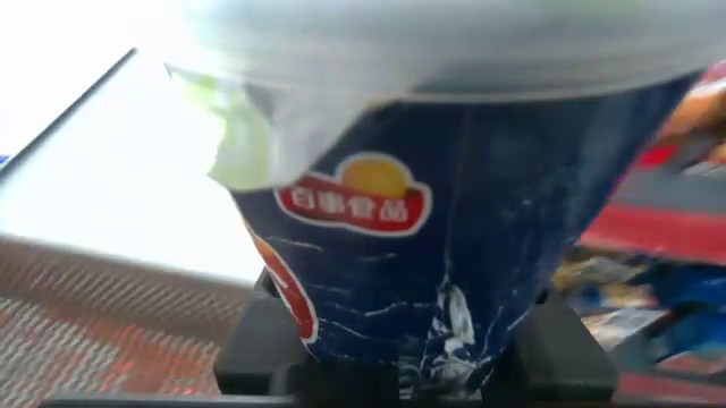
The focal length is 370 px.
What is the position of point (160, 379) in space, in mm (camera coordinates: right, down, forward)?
(-191, 161, 353)

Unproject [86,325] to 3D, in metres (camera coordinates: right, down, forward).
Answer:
(-0.275, 0.116, 0.371)

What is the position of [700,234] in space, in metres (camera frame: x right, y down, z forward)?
(0.318, 0.023, 0.349)

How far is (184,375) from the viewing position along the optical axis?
0.357m

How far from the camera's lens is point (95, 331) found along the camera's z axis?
0.370 meters

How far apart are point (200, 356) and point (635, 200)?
441 millimetres

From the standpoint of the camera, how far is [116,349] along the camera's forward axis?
0.363 meters

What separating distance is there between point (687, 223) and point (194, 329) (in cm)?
48.1

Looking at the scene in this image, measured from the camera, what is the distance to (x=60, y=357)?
35.4 cm

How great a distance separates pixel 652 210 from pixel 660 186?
3.1cm

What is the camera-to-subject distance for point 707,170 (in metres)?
0.377

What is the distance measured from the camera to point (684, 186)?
1.187 feet

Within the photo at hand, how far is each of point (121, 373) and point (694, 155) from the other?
1.944 feet

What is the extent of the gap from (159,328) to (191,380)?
0.202 ft

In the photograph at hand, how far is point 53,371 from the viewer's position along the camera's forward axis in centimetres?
34.7

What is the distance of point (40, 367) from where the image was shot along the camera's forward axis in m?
0.348

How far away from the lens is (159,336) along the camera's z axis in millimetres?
370

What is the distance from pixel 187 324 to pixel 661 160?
0.503 m
